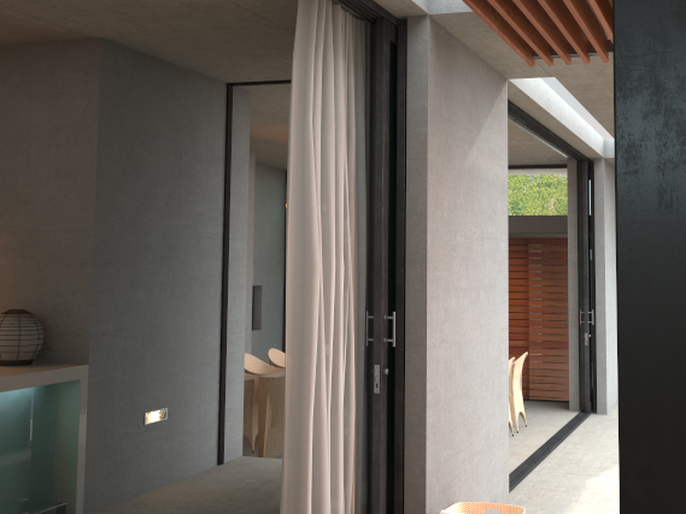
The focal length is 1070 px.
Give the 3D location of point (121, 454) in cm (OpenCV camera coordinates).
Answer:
(-142, 126, 706)

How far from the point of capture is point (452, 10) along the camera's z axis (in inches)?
232

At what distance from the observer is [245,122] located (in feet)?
28.5

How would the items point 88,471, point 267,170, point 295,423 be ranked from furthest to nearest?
point 267,170, point 88,471, point 295,423

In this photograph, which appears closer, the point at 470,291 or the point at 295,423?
the point at 295,423

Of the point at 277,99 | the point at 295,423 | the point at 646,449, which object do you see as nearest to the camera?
the point at 646,449

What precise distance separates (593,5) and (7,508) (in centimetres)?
426

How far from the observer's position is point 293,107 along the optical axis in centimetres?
536

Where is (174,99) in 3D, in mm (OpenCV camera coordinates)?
(-1208, -1131, 7588)

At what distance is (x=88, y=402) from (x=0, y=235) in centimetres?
124

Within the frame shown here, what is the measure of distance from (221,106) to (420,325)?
10.2ft

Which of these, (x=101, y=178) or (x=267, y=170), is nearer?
(x=101, y=178)

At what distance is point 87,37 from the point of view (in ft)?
22.1

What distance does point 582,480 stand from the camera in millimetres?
9446

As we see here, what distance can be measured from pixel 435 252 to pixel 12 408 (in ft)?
8.49

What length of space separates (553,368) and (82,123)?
12958 mm

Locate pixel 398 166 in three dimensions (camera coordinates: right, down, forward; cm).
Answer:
(32, -51, 602)

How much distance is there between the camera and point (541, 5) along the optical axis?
4920 millimetres

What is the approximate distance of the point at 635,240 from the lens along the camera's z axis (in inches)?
65.1

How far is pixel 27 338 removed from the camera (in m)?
6.54

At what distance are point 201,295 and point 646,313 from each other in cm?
657

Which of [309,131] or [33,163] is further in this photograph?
[33,163]

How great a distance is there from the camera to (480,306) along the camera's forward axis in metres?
7.14
